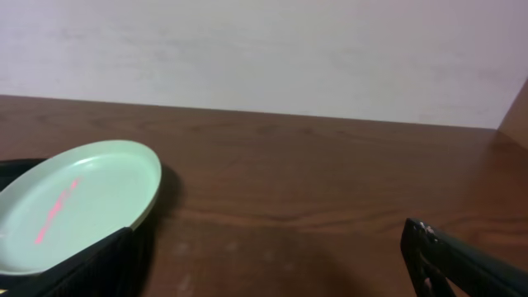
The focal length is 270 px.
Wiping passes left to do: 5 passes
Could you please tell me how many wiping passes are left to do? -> 5 passes
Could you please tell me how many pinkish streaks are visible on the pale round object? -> One pinkish streak
How much approach distance remains between the fingertips and the pale green-looking plate at (78, 198)? (Unit: cm) No need to be exact. Digits only. -> 19
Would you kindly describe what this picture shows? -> A pale, plate-like object with a pinkish mark sits at the left of a brown wooden surface, with a light wall behind and dark gripper parts at the lower edges.
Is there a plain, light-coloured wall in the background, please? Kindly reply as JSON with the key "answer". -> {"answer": "yes"}
